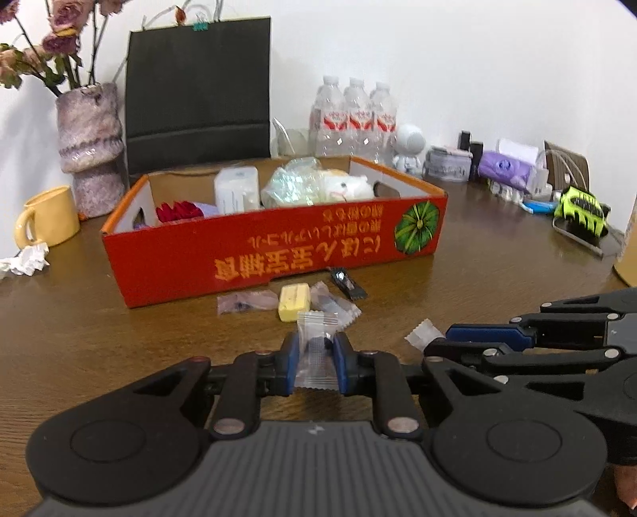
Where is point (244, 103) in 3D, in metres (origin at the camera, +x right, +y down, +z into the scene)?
(-0.124, -0.276, 0.440)

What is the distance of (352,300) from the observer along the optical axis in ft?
0.817

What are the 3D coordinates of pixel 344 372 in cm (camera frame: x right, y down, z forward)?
(1.0, 4.0, 10.7)

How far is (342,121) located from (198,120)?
0.967 feet

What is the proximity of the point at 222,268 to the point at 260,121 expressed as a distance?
0.336m

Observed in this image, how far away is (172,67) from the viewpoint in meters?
0.373

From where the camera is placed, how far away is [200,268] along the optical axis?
0.757ft

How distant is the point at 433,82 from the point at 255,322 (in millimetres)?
767

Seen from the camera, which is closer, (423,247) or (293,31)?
(423,247)

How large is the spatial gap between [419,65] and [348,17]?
22.7 cm

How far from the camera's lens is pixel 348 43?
0.535 meters

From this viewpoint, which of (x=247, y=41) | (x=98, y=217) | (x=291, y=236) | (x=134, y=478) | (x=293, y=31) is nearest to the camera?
(x=134, y=478)

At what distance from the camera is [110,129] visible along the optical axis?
0.387 m

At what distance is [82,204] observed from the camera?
1.358 ft

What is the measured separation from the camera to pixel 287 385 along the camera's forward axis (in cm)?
10.2

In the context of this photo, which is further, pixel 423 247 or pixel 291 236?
pixel 423 247

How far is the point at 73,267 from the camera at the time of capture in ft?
0.924

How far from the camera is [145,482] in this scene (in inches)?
1.46

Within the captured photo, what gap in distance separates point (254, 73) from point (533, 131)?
3.407 feet

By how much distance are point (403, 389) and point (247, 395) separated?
0.145ft

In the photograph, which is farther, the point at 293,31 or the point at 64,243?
the point at 293,31

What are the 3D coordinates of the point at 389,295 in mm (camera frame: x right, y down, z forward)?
(63, 26, 257)

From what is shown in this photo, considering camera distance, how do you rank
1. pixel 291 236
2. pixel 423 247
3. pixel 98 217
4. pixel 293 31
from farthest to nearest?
pixel 293 31, pixel 98 217, pixel 423 247, pixel 291 236
